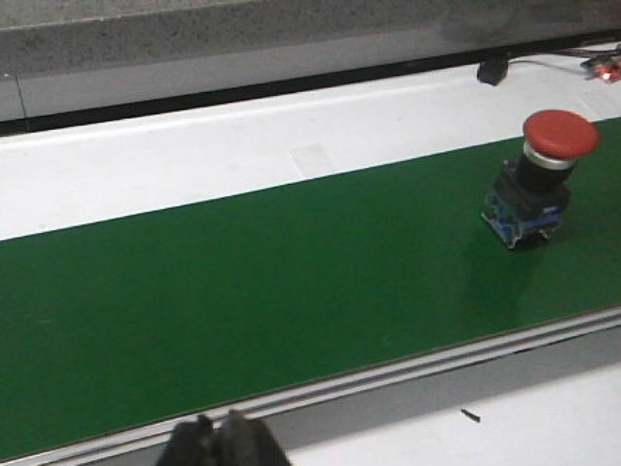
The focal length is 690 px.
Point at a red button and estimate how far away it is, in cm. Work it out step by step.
Location: (561, 134)
Opposite edges: (525, 134), (597, 134)
Apparent size = 597 - 525 = 72 px
Actual size ≈ 3.6 cm
Distance from the camera = focal length × actual size / apparent size = 690 × 3.6 / 72 = 34.5 cm
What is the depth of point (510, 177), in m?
0.395
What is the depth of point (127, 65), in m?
0.567
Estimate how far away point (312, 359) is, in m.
0.365
